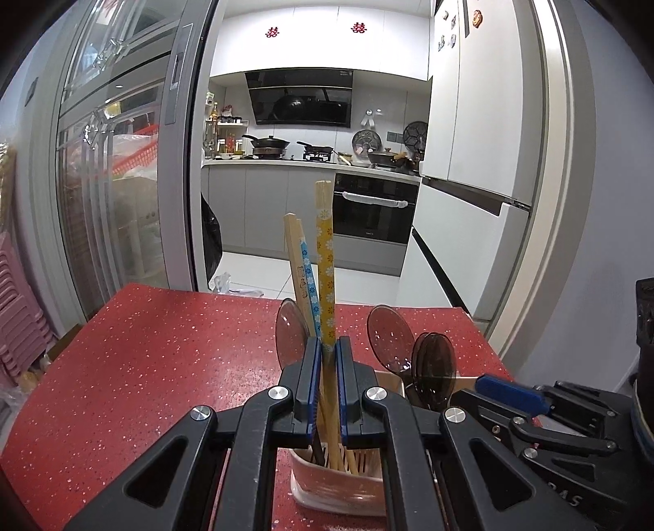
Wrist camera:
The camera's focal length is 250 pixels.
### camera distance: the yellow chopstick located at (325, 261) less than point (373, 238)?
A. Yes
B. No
A

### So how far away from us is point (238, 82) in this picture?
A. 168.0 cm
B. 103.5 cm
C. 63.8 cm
A

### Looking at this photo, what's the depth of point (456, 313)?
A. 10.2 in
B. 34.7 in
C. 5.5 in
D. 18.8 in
D

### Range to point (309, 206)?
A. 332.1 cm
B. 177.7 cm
B

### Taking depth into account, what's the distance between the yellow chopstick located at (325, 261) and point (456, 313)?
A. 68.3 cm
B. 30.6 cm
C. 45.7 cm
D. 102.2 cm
C

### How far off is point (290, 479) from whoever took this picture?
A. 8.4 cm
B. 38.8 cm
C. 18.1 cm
C

